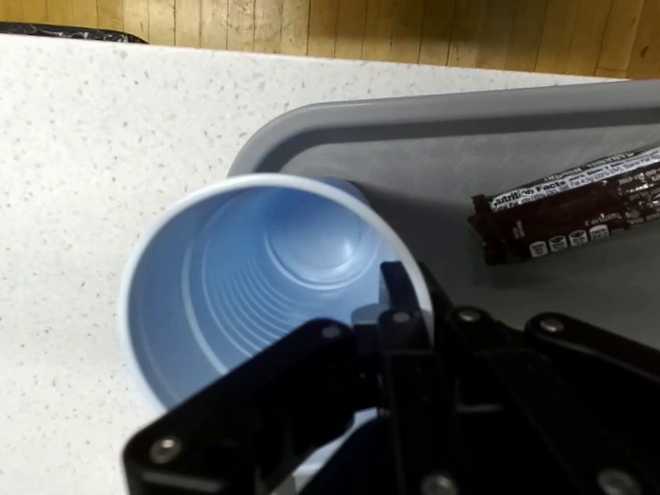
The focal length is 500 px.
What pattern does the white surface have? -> It is speckled with small gray flecks.
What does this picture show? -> It shows a black gripper grasping a blue cup beside a gray tray that holds a wrapped bar.
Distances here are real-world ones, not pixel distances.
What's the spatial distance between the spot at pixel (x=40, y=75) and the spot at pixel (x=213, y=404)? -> Approximately 240 mm
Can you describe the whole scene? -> A black gripper is holding a light blue plastic cup at the edge of a gray tray on a speckled white surface. A snack bar in a dark brown wrapper lies in the tray. A strip of wooden floor shows along the top, with part of a shiny black item at the upper left.
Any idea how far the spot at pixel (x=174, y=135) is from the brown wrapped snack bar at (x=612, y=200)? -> Approximately 213 mm
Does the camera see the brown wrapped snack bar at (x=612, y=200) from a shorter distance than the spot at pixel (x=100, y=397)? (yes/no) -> Yes
